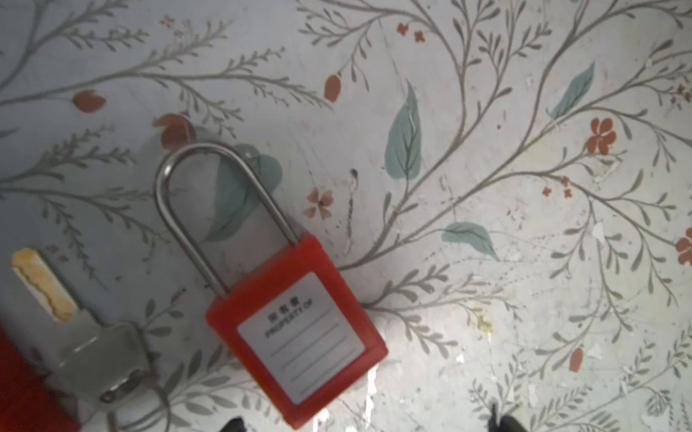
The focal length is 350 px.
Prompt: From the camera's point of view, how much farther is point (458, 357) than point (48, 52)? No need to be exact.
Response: 1 inch

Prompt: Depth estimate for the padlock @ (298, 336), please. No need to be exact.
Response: 4 inches

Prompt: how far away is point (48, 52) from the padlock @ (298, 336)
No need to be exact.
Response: 4 inches

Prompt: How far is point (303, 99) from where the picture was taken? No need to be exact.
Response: 5 inches

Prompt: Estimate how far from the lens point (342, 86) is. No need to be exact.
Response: 5 inches

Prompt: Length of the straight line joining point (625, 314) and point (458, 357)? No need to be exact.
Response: 3 inches

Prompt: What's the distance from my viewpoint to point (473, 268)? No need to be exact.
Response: 5 inches

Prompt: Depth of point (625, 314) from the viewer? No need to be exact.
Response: 6 inches

